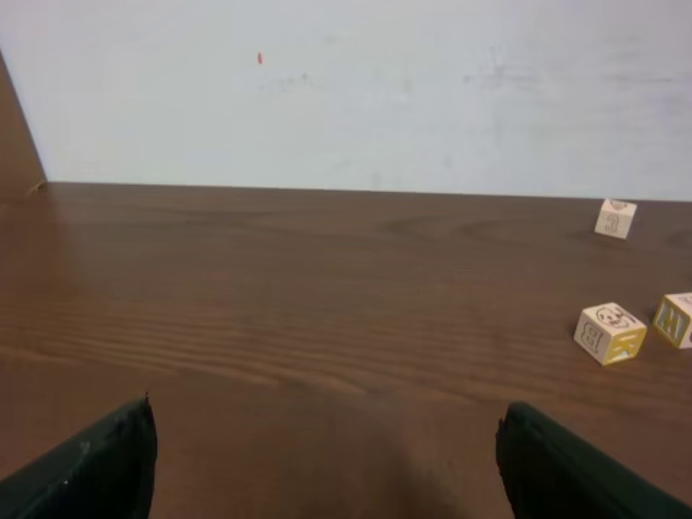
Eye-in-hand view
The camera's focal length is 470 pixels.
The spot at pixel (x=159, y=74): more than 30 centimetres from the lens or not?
yes
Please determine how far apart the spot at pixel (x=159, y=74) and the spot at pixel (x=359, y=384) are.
approx 47.1 centimetres
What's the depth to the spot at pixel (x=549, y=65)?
Looks like 51.1 centimetres.
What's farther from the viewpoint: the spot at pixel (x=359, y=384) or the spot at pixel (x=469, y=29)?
Farther: the spot at pixel (x=469, y=29)
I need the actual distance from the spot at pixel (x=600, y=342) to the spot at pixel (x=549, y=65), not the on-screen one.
It comes to 32.3 centimetres.
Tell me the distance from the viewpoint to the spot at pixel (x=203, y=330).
37.8 centimetres.
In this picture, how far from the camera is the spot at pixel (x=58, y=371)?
Close to 34.1 centimetres.
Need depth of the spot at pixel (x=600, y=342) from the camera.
33.5 centimetres from the camera.
